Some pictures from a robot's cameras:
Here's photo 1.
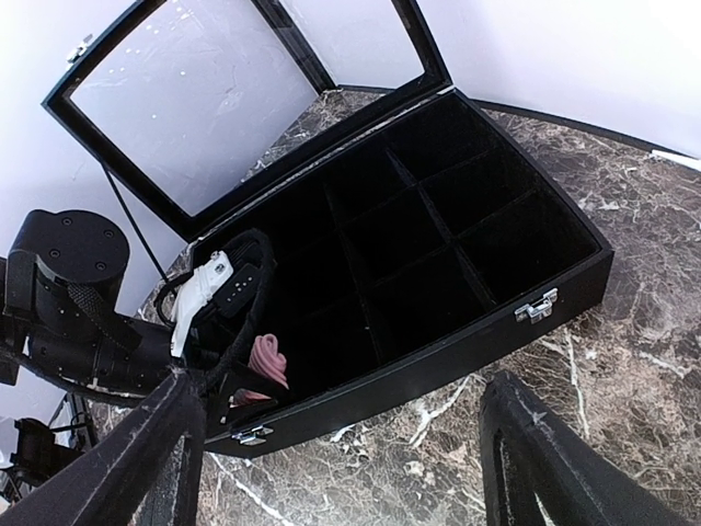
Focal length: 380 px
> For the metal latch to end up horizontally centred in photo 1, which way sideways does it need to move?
Left
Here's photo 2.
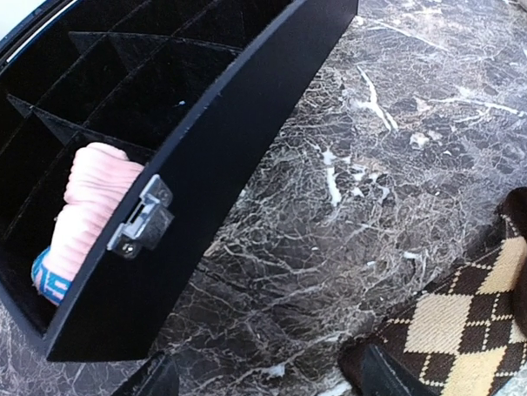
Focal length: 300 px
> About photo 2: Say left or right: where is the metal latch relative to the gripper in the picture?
Left
